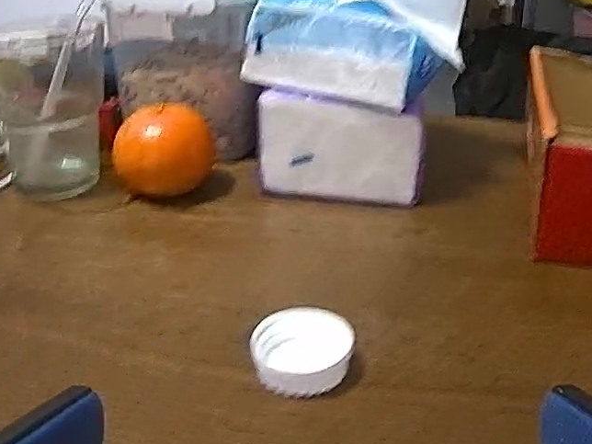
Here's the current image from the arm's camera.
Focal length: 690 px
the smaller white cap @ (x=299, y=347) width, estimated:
4cm
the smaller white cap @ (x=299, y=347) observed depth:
28cm
